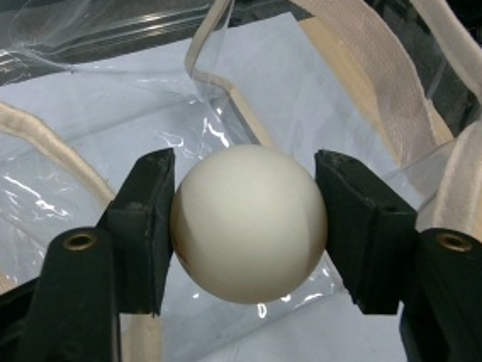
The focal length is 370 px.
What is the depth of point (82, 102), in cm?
33.6
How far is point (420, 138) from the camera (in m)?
0.16
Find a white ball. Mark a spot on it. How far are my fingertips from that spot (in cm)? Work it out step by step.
Where the fingertips would meet: at (244, 179), depth ≈ 11.2 cm
White ball: at (246, 223), depth ≈ 8.3 cm
Ahead = object depth − fingertip depth = 8.3 − 11.2 = -2.9 cm
Right of the fingertips ≈ -0.2 cm
Down from the fingertips ≈ 0.8 cm
Straight-line distance = √(ahead² + right² + down²) = √((-2.9)² + (-0.2)² + 0.8²) = 3.0 cm
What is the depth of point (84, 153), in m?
0.32
